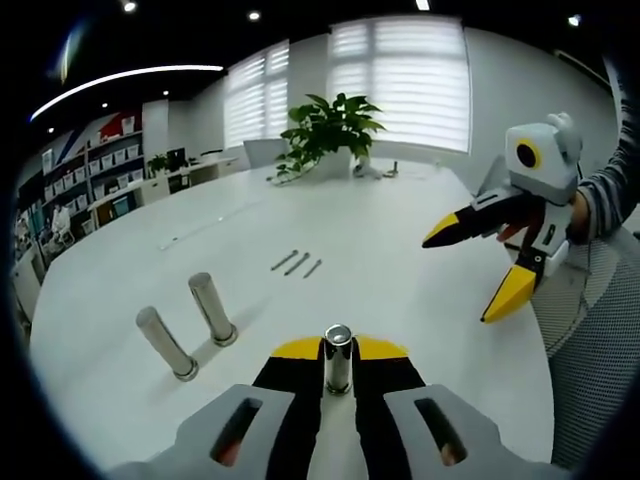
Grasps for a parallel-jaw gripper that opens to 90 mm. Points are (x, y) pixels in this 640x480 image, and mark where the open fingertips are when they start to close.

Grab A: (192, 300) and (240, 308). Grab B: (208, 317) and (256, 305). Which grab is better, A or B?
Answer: A

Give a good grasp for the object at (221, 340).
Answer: [[180, 324], [243, 294]]

